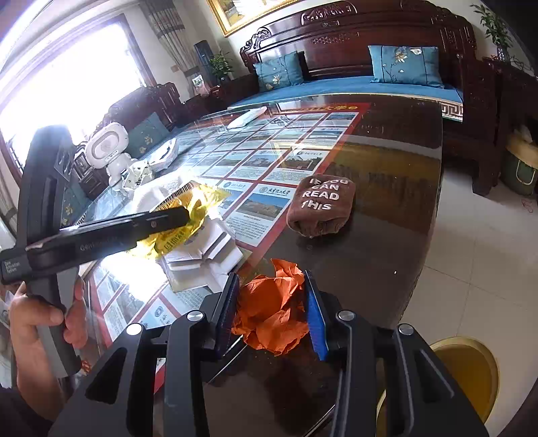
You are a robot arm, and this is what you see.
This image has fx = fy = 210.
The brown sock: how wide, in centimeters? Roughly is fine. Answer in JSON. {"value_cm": 6}
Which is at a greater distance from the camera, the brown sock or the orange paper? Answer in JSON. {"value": "brown sock"}
